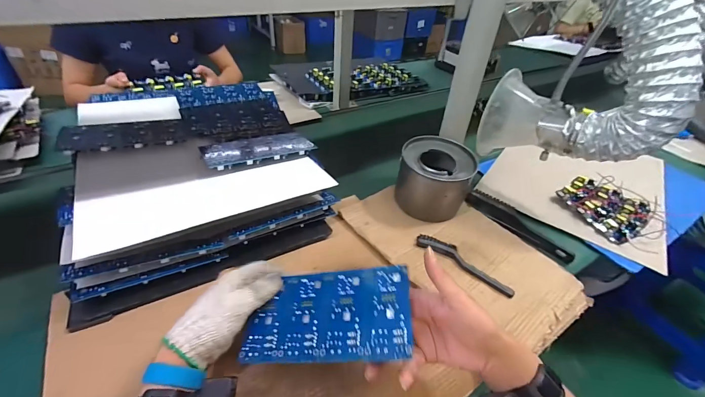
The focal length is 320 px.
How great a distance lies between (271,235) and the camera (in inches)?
21.96

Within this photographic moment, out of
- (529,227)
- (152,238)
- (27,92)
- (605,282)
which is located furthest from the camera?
(605,282)

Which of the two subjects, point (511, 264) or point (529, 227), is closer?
point (511, 264)

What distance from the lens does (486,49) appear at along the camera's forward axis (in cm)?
56.2

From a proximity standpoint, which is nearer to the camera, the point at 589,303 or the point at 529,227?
the point at 589,303

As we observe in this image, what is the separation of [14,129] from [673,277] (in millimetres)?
2195

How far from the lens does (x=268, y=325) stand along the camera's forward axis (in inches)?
14.94

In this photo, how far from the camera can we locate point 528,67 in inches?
79.94

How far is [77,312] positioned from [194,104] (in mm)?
459

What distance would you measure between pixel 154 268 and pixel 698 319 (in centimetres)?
188.5

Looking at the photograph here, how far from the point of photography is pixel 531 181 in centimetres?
74.4

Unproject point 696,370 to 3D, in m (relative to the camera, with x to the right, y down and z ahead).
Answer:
(1.195, 0.598, 1.125)

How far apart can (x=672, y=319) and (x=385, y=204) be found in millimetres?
1582

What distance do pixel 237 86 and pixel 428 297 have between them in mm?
699

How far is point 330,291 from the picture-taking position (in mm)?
385

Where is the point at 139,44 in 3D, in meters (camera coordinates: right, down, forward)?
(-0.634, -0.458, 0.961)

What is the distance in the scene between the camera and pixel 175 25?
0.99 meters

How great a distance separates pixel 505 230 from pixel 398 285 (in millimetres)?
352

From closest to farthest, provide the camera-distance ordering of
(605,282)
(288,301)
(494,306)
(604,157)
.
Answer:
(288,301)
(494,306)
(604,157)
(605,282)

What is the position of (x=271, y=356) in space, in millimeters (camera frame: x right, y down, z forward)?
(-88, 173, 354)

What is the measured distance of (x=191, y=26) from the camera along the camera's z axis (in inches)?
41.44

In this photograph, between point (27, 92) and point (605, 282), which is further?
point (605, 282)

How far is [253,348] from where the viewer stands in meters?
0.36
